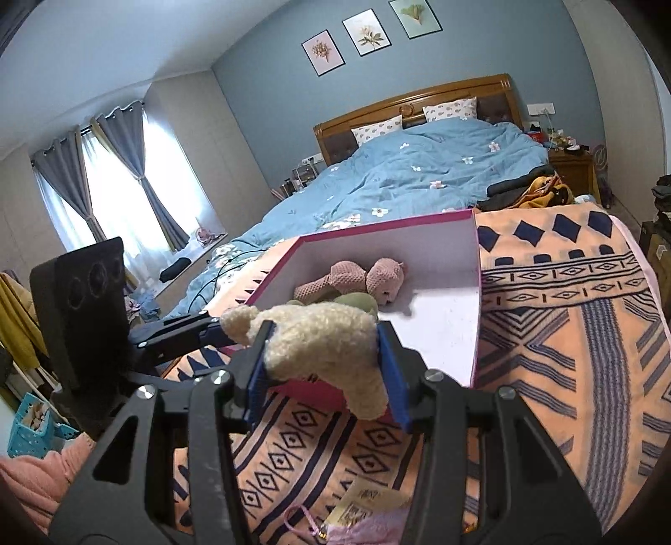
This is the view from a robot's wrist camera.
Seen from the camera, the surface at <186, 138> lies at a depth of 2.10 m.
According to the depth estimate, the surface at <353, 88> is 1.82 m from the camera.
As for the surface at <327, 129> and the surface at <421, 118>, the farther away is the surface at <327, 129>.
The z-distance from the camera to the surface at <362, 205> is 0.94 m.
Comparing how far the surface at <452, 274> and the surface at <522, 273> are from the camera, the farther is the surface at <452, 274>.
